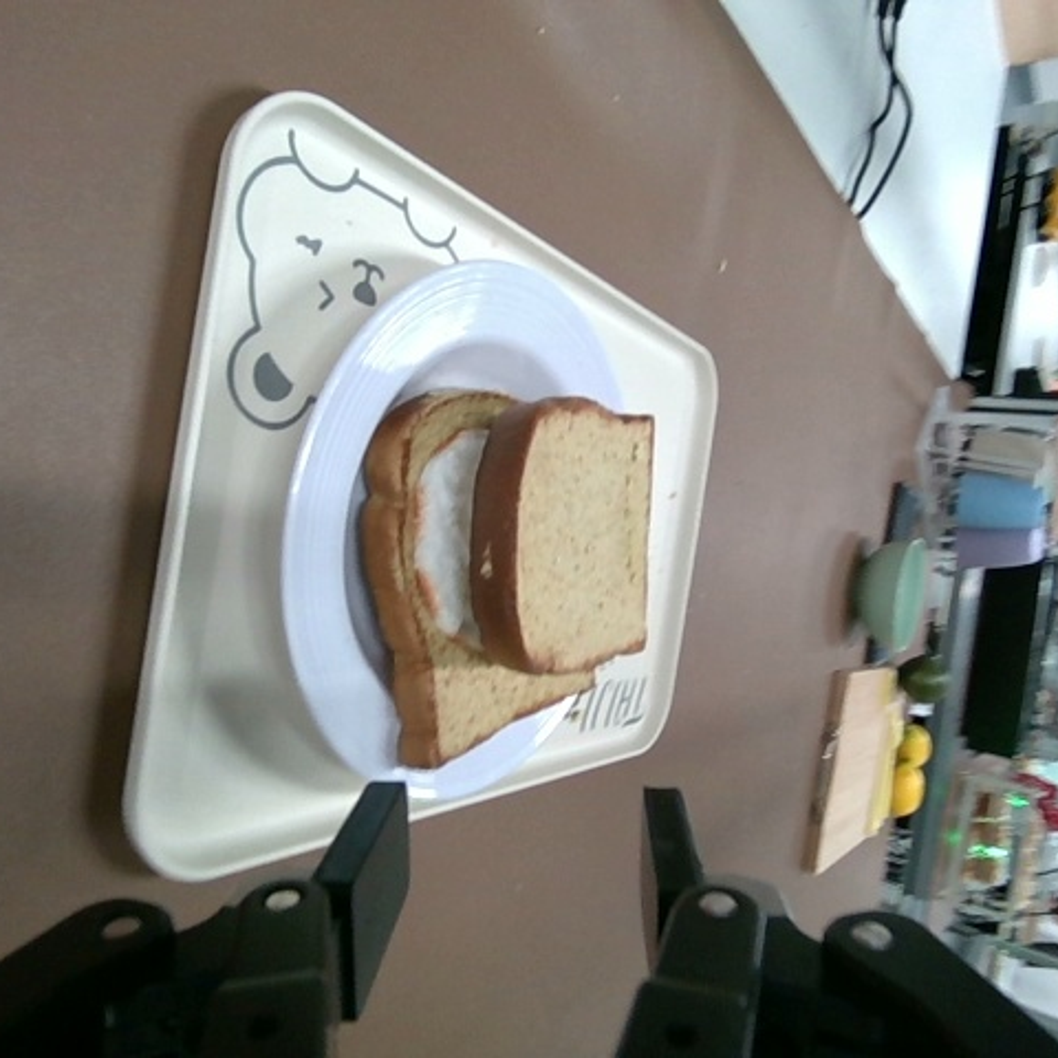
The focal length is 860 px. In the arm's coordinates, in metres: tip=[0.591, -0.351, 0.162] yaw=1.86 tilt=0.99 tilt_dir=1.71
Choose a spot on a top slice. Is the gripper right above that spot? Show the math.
Top slice: at (558, 556)
Where the gripper would land: (75, 687)
Offset right in the image ≈ 0.147 m
Offset up in the image ≈ 0.019 m
Image right, in the arm's axes = (cos(yaw), sin(yaw)) = (cos(1.86), sin(1.86)) = (-0.285, 0.958)
Image up, in the arm's axes = (-sin(yaw), cos(yaw)) = (-0.958, -0.285)
Move = offset right × image right + offset up × image up = 0.147 × (-0.285, 0.958) + 0.019 × (-0.958, -0.285) = (-0.060, 0.135) m
Target = tip + move = (0.591, -0.351) + (-0.060, 0.135) = (0.531, -0.216) m
Length of the move = √((-0.060)² + 0.135²) = 0.148 m
Lined up (within 0.02 m)? 0.148 ≥ 0.02, so no
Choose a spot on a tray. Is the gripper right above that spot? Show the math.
Tray: at (329, 219)
Where the gripper would land: (75, 687)
Offset right in the image ≈ 0.107 m
Offset up in the image ≈ 0.145 m
Image right, in the arm's axes = (cos(yaw), sin(yaw)) = (cos(1.86), sin(1.86)) = (-0.285, 0.958)
Image up, in the arm's axes = (-sin(yaw), cos(yaw)) = (-0.958, -0.285)
Move = offset right × image right + offset up × image up = 0.107 × (-0.285, 0.958) + 0.145 × (-0.958, -0.285) = (-0.169, 0.061) m
Target = tip + move = (0.591, -0.351) + (-0.169, 0.061) = (0.422, -0.290) m
Length of the move = √((-0.169)² + 0.061²) = 0.180 m
Lined up (within 0.02 m)? 0.180 ≥ 0.02, so no
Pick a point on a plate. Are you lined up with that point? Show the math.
Plate: at (479, 325)
Where the gripper would land: (75, 687)
Offset right in the image ≈ 0.154 m
Offset up in the image ≈ 0.107 m
Image right, in the arm's axes = (cos(yaw), sin(yaw)) = (cos(1.86), sin(1.86)) = (-0.285, 0.958)
Image up, in the arm's axes = (-sin(yaw), cos(yaw)) = (-0.958, -0.285)
Move = offset right × image right + offset up × image up = 0.154 × (-0.285, 0.958) + 0.107 × (-0.958, -0.285) = (-0.146, 0.117) m
Target = tip + move = (0.591, -0.351) + (-0.146, 0.117) = (0.445, -0.234) m
Length of the move = √((-0.146)² + 0.117²) = 0.187 m
Lined up (within 0.02 m)? 0.187 ≥ 0.02, so no
